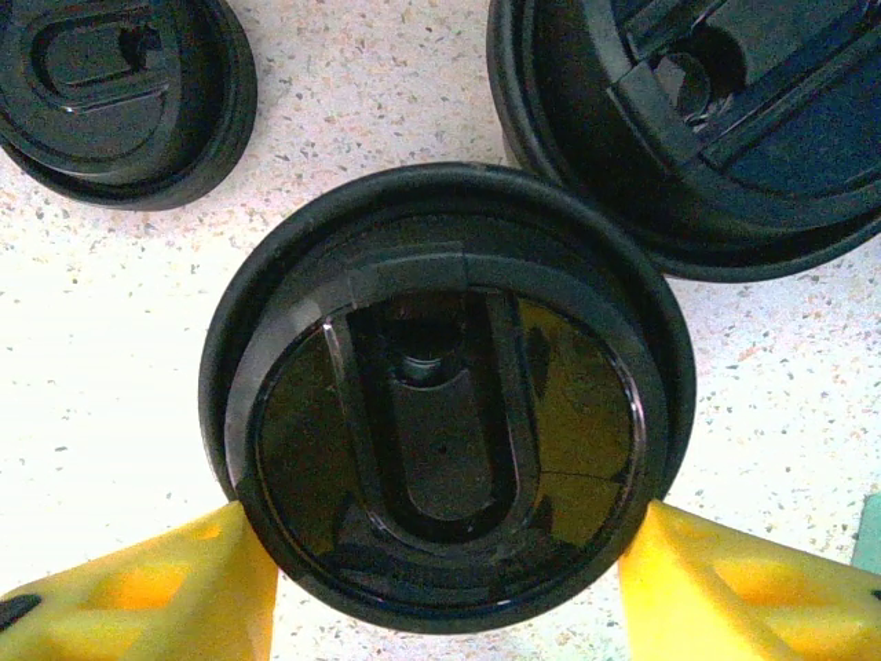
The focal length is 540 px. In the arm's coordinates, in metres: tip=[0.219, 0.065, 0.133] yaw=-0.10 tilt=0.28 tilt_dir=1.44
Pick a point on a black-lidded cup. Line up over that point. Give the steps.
Black-lidded cup: at (448, 400)
Where the gripper would land: (450, 536)
Offset right in the picture ~ -0.001 m
Offset up in the picture ~ 0.027 m
Picture right, in the arm's axes = (cos(yaw), sin(yaw)) = (cos(-0.10), sin(-0.10)) = (0.995, -0.100)
Picture up, in the arm's axes = (-sin(yaw), cos(yaw)) = (0.100, 0.995)
Move = offset right * picture right + offset up * picture up = -0.001 * (0.995, -0.100) + 0.027 * (0.100, 0.995) = (0.002, 0.027) m
Target = tip + move = (0.219, 0.065) + (0.002, 0.027) = (0.221, 0.092) m
Length of the move = sqrt(0.002**2 + 0.027**2) = 0.027 m
Already lined up (within 0.02 m)? 0.027 >= 0.02, so no
